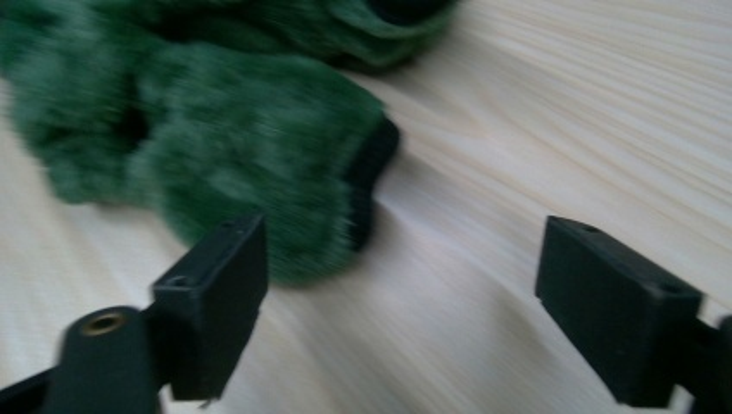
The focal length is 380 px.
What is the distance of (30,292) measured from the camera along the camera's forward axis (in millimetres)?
125

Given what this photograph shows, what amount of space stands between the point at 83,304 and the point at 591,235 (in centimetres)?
14.9

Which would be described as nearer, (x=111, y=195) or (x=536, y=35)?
(x=111, y=195)

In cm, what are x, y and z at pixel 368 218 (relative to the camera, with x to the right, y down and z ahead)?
(0.1, 0.4, 12.0)

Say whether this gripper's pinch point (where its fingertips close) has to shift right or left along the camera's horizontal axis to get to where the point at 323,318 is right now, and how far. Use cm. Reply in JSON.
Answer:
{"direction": "left", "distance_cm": 2.2}

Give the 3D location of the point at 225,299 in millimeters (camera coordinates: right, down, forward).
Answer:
(-25, 17, 67)

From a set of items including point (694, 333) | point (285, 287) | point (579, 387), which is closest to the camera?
point (694, 333)

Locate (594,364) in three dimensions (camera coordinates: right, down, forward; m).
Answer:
(0.046, 0.032, 0.074)

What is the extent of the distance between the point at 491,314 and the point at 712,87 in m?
0.141

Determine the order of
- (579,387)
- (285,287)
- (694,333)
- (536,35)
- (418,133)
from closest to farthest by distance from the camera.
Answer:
(694,333), (579,387), (285,287), (418,133), (536,35)

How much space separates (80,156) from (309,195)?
0.273 ft

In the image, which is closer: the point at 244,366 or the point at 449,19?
the point at 244,366

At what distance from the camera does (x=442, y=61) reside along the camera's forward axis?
174 mm

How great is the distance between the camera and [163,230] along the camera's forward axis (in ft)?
0.447

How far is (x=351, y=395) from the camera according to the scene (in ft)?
0.343

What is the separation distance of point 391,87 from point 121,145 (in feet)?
0.355

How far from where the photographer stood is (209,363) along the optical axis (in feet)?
0.205

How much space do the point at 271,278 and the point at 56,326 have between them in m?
0.071

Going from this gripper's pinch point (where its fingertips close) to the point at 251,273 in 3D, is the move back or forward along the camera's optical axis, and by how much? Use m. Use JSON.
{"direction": "back", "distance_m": 0.034}

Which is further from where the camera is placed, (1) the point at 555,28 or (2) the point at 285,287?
(1) the point at 555,28

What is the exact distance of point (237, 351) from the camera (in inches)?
2.87

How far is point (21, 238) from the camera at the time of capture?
0.137 metres

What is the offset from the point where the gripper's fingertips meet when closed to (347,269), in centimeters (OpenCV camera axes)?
(-1.5, 1.4, 1.1)

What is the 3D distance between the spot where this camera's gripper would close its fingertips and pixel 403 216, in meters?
0.021

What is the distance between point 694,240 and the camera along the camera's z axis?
0.397ft

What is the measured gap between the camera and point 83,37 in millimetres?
119
